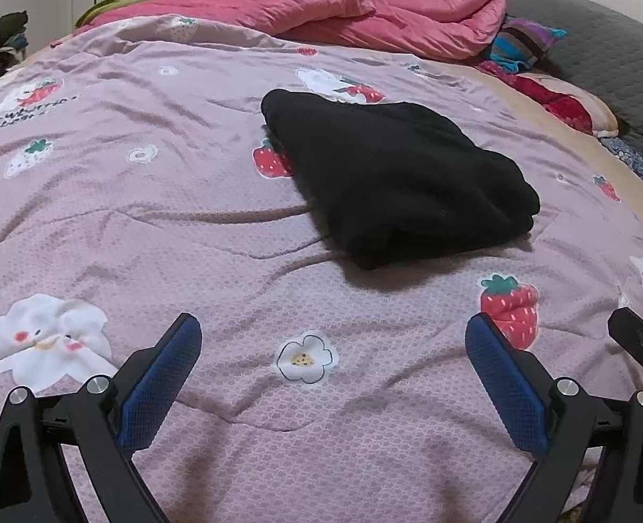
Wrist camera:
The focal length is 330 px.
Q1. Say whether the garment at pixel (396, 177) is located less than 20 inches from the camera that shot this. (Y/N)
A1. Y

Q2. From the camera, how far is pixel (329, 444)?
A2. about 5.3 inches

Q3. Depth reading at pixel (546, 307)?
A3. about 8.2 inches

Q4. how much behind pixel (296, 292) is pixel (142, 102)
A4. about 5.4 inches

Q5. Okay, pixel (314, 134) versus pixel (337, 413): which one's closer to the camera?
A5. pixel (337, 413)

Q6. Estimate how far from the lens pixel (472, 353) is.
A6. about 4.2 inches

